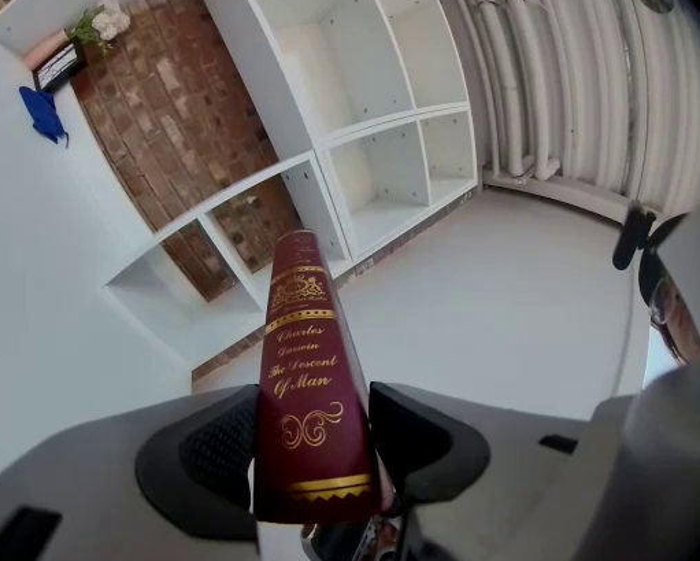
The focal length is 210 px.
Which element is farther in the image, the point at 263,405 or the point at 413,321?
the point at 413,321

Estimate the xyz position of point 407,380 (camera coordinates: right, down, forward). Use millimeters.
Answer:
(180, 300, 589)

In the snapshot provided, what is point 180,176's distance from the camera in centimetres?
43.8

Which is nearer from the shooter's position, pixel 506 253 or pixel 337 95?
pixel 337 95

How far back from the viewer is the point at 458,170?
746mm

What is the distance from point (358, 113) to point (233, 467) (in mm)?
826

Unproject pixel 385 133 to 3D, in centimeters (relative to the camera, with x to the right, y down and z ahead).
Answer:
(12.1, -44.9, 56.8)

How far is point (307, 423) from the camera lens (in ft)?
0.222

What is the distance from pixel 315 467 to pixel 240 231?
2.265ft

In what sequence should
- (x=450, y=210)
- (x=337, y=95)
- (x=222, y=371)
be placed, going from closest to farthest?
1. (x=337, y=95)
2. (x=222, y=371)
3. (x=450, y=210)

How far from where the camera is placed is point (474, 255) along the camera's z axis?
3.004ft

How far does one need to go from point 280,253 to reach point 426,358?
2.058 feet

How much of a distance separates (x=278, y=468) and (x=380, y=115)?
0.752 metres

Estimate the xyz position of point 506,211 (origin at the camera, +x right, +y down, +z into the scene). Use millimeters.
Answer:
(971, -420, 1126)

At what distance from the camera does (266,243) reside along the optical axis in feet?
2.222

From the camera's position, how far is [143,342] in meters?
0.287

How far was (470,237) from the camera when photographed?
1.016 metres

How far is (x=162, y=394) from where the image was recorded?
0.851 ft

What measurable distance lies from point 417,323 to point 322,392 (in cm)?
71.4

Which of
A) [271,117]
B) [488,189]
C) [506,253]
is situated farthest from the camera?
[488,189]

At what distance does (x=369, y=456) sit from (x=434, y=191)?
79.9 cm

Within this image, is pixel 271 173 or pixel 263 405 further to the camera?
pixel 271 173

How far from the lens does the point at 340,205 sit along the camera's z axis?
0.444m
